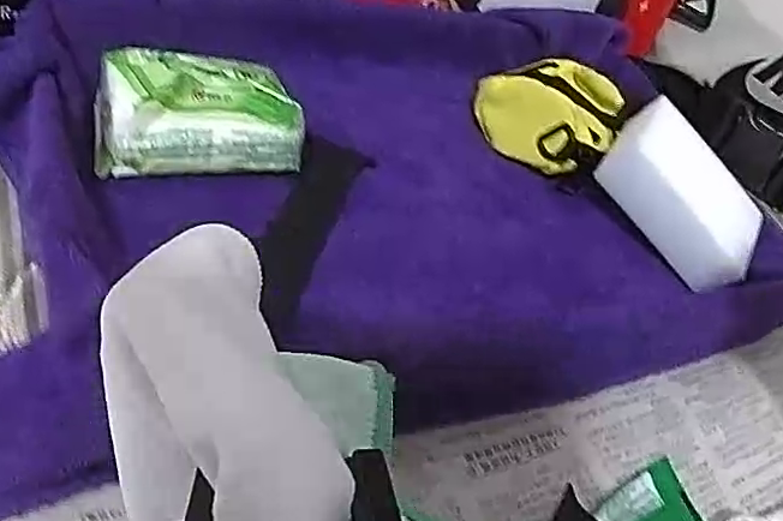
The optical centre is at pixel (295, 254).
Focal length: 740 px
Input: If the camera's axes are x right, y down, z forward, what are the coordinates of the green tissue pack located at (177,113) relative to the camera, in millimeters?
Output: [-42, -64, 272]
